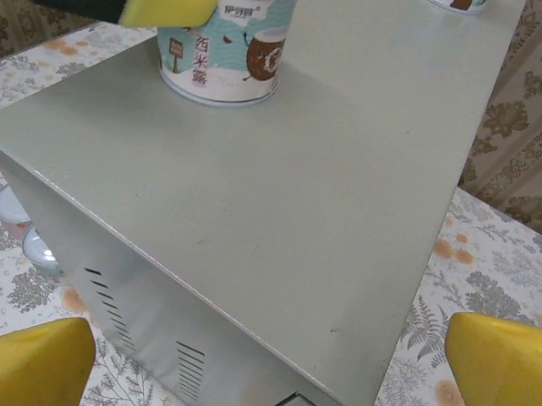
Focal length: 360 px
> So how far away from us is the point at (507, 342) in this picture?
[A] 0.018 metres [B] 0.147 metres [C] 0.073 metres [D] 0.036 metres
[C]
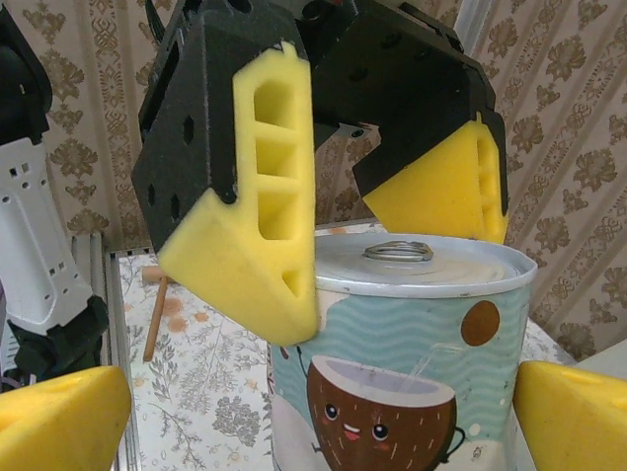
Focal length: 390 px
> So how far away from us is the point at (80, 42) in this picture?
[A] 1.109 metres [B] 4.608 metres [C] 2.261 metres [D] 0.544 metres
[D]
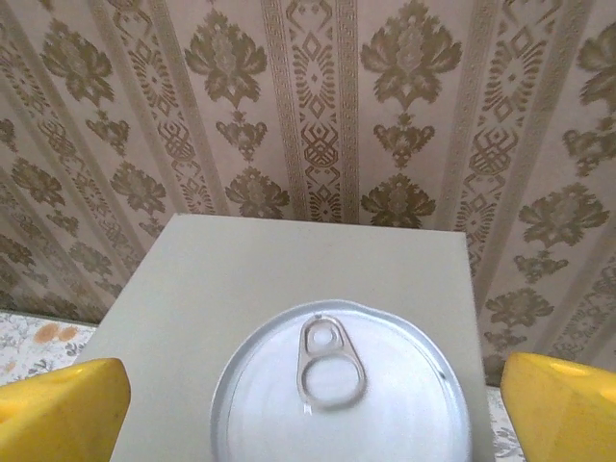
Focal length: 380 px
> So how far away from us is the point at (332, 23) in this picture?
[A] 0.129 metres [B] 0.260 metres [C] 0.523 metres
[B]
